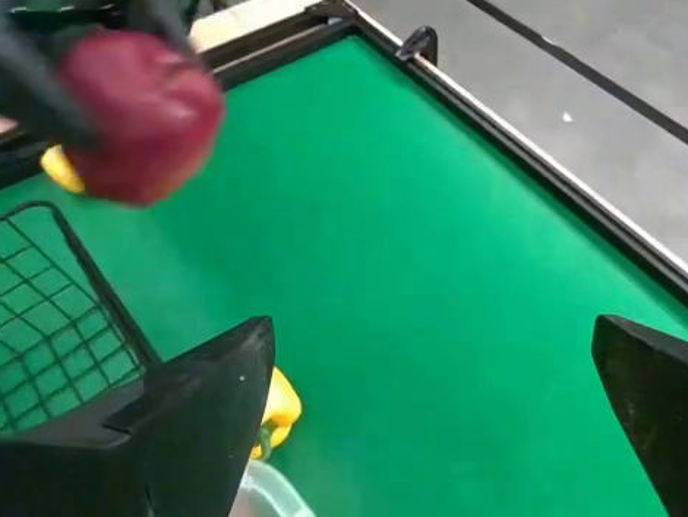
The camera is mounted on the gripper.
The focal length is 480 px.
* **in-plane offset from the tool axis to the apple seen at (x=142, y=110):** left: 11.1 centimetres, up: 4.3 centimetres
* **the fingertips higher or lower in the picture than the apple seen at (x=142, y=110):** lower
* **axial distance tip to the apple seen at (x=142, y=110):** 9.7 centimetres
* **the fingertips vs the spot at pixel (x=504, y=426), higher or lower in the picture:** higher
